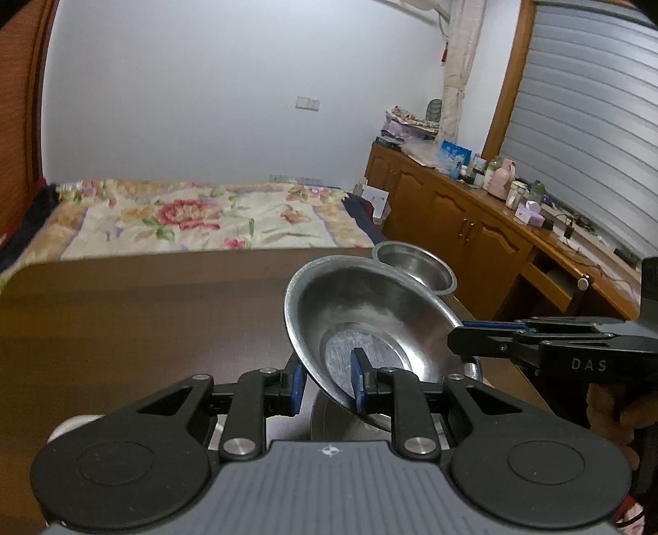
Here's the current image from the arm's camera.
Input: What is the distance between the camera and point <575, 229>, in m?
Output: Around 1.16 m.
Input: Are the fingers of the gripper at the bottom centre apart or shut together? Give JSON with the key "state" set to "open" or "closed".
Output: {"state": "open"}
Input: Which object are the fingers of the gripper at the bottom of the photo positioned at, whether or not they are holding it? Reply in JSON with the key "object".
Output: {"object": "metal bowl"}
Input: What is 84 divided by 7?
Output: It is 12.
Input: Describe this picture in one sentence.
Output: Two black grippers are at work around shiny metal bowls on a brown table, with a flowery bed and a wooden counter full of household items behind.
